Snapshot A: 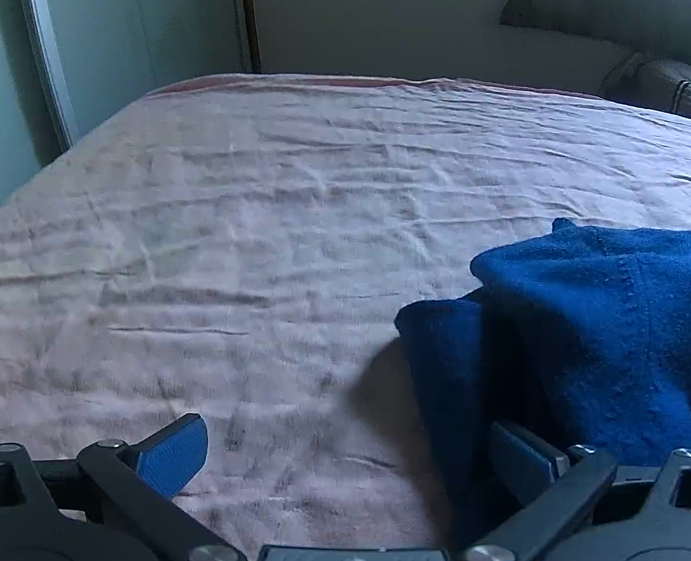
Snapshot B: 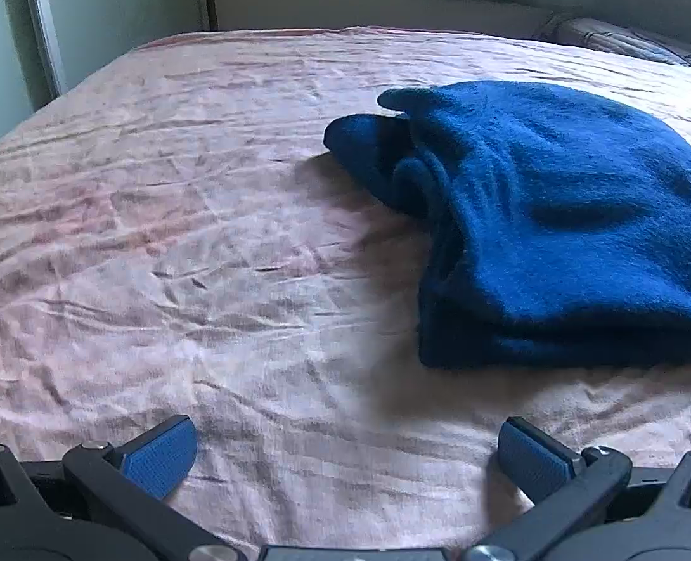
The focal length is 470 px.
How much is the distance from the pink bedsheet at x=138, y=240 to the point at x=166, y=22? 1.24 m
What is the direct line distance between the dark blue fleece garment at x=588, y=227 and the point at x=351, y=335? 0.12 m
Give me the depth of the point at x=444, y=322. 0.16 m
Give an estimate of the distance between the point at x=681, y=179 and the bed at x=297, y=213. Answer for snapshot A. 0.31 m
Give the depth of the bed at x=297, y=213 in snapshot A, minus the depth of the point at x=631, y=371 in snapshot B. 0.12 m
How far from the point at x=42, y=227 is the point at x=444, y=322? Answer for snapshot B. 0.24 m
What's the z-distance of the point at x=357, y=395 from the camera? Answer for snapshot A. 0.17 m
